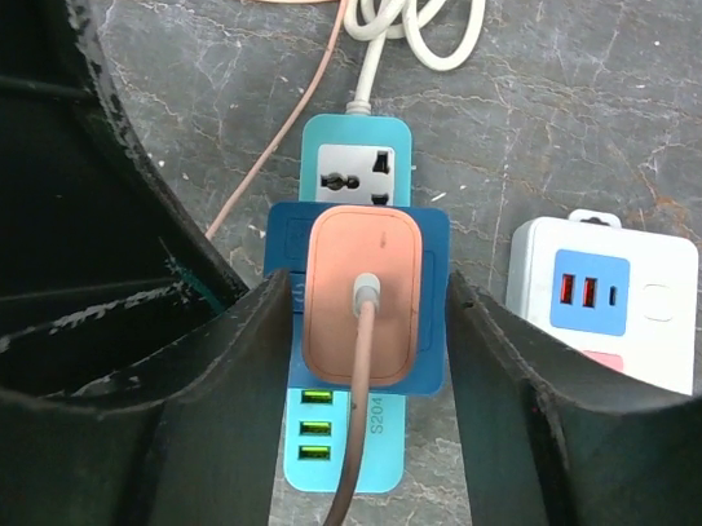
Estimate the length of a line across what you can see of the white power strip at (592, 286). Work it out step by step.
Physical span ≈ 8.2 cm
Edges: (511, 260), (694, 320)
Span in the image = √((694 − 511)² + (320 − 260)²) = 193 px
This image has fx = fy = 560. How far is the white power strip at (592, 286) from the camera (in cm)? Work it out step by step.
Depth = focal length × physical span ÷ span in the image = 560 × 8.2 ÷ 193 = 23.8 cm
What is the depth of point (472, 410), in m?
0.101
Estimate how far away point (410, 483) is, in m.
0.252
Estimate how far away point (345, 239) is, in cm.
13.5
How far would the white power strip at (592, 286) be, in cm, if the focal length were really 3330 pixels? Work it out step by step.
Depth = focal length × physical span ÷ span in the image = 3330 × 8.2 ÷ 193 = 141.5 cm
